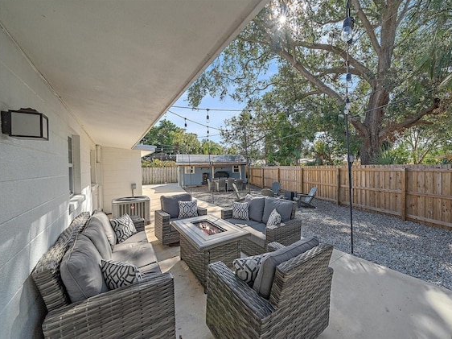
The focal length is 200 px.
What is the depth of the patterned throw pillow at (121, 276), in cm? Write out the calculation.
Endpoints: (102, 275), (142, 275)
True size: about 37.8 cm
Size in pixels = 142 - 102 = 40 px
Depth = focal length * true size / size in pixels = 200 * 37.8 / 40 = 189.0 cm
